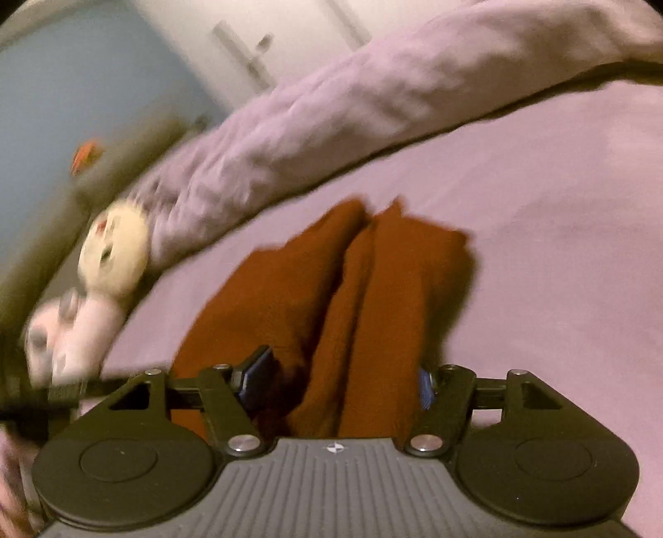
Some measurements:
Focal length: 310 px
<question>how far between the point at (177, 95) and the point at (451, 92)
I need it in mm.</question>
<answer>2269mm</answer>
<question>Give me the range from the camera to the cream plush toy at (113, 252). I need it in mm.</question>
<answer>634mm</answer>
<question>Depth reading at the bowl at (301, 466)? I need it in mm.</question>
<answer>not in frame</answer>
